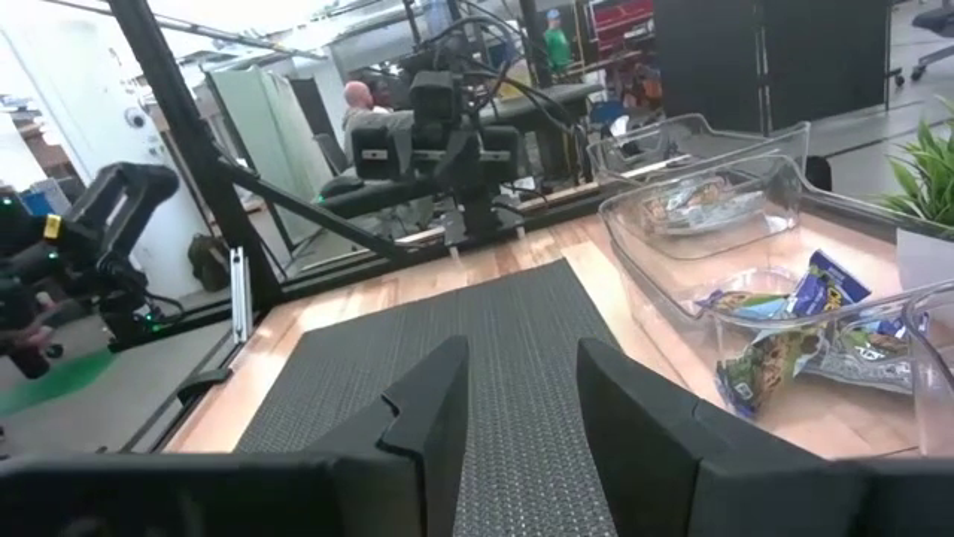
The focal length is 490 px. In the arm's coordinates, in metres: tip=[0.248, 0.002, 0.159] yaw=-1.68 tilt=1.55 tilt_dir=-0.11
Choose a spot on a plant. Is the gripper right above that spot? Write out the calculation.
Plant: at (926, 172)
Spot straight below the gripper: below the image
Offset right in the image: about 0.264 m
Offset up in the image: about 0.209 m
Image right, in the arm's axes = (cos(yaw), sin(yaw)) = (cos(-1.68), sin(-1.68)) = (-0.109, -0.994)
Image up, in the arm's axes = (-sin(yaw), cos(yaw)) = (0.994, -0.109)
Move = offset right * image right + offset up * image up = 0.264 * (-0.109, -0.994) + 0.209 * (0.994, -0.109) = (0.179, -0.285) m
Goal = tip + move = (0.248, 0.002) + (0.179, -0.285) = (0.427, -0.283) m
Distance to move = sqrt(0.179^2 + (-0.285)^2) = 0.337 m
Lined up (within 0.02 m)? 0.337 >= 0.02, so no
